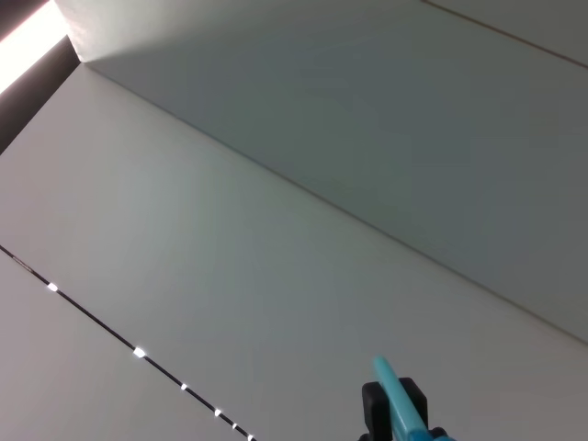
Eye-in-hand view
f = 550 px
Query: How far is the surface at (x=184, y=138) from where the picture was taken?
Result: 971 millimetres.
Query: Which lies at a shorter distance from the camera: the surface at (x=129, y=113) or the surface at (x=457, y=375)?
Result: The surface at (x=457, y=375).
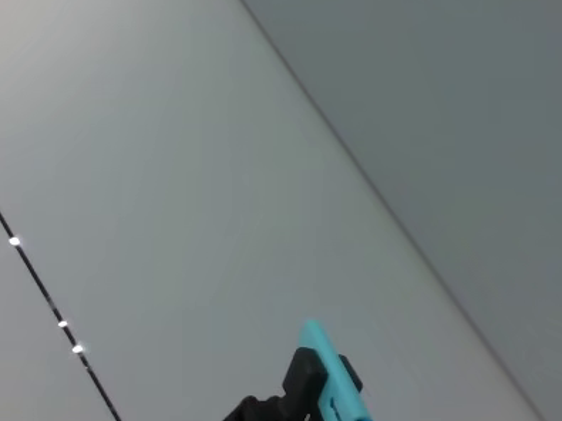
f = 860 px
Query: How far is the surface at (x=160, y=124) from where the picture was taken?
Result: 933 millimetres.
